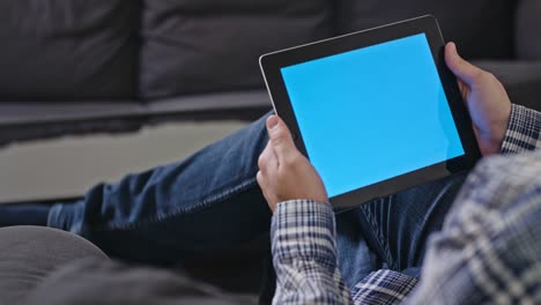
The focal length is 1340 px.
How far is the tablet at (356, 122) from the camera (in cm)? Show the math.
Edges: (290, 132), (456, 77)
Real span: about 21.3 cm
Span in the image = sqrt((456 - 290)^2 + (132 - 77)^2) = 175 px
Distance from the camera = focal length * real span / span in the image = 1340 * 21.3 / 175 = 163.1 cm
